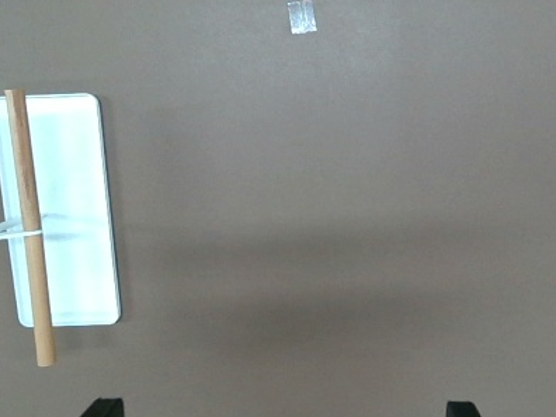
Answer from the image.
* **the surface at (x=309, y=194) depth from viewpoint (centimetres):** 55.8
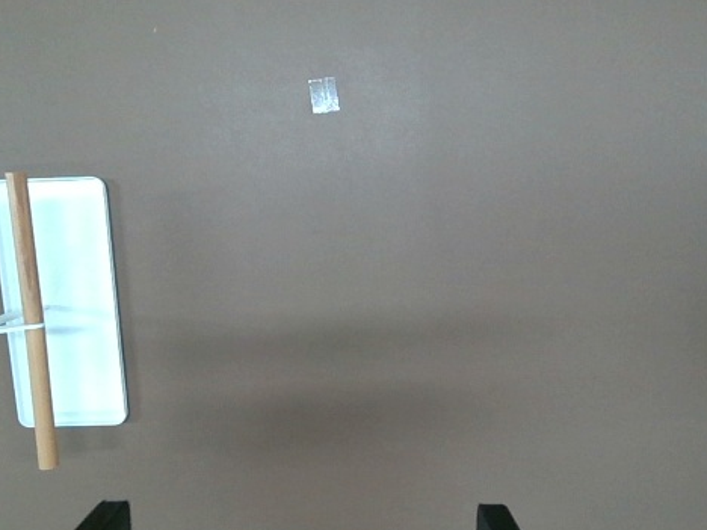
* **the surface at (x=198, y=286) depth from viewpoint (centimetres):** 55.6
